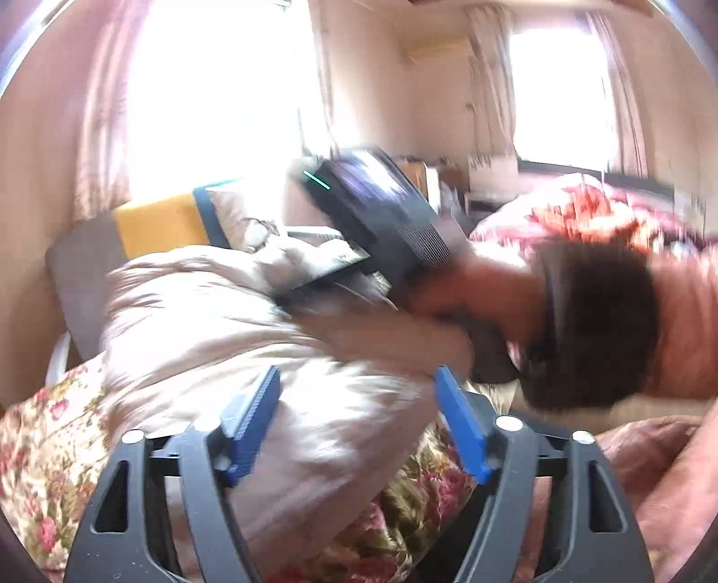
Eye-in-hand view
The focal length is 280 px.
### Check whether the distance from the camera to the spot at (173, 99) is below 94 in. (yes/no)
Yes.

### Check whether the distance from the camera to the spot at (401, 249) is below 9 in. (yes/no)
Yes.

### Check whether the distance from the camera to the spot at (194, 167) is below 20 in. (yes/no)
No.

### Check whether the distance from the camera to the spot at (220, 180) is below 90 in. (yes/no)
Yes.

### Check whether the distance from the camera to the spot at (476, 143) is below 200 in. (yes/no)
Yes.

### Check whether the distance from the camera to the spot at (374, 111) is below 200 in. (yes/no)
Yes.

